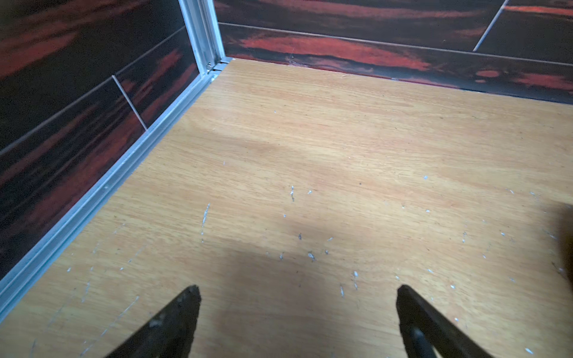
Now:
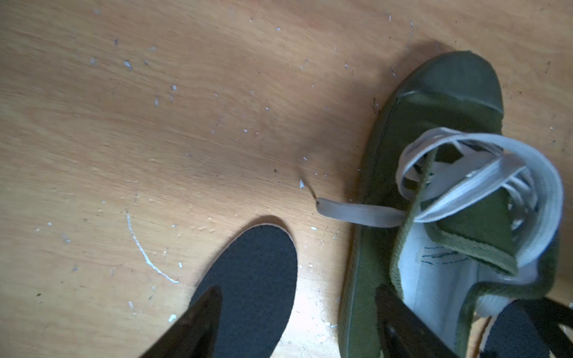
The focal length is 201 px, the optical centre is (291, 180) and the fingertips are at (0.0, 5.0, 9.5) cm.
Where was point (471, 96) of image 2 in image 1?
out of view
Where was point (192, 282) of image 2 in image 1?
out of view
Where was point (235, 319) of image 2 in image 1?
out of view
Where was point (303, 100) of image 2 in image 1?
[483, 273]
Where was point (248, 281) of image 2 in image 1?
out of view
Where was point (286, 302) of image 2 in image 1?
out of view
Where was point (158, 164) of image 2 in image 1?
out of view
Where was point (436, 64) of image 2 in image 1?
out of view
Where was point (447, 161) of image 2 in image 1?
out of view
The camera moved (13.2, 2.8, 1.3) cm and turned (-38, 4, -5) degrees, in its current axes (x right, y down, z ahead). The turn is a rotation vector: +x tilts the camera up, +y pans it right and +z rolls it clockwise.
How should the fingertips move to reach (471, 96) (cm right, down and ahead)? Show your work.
Match in image 1: out of view, so can't triangulate
Depth by eye ≈ 17.6 cm
Right of the camera ≈ 15.8 cm
Down from the camera ≈ -6.9 cm
Offset = (right, down, depth) − fingertips = (15.8, -6.9, 17.6) − (0.0, 5.0, 9.5) = (15.8, -11.9, 8.1) cm
Between the fingers? no
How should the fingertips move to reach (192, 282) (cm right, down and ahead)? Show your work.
Match in image 1: out of view, so can't triangulate
Depth by eye ≈ 16.5 cm
Right of the camera ≈ -8.1 cm
Down from the camera ≈ 7.9 cm
Offset = (right, down, depth) − fingertips = (-8.1, 7.9, 16.5) − (0.0, 5.0, 9.5) = (-8.1, 2.9, 7.0) cm
Between the fingers? no
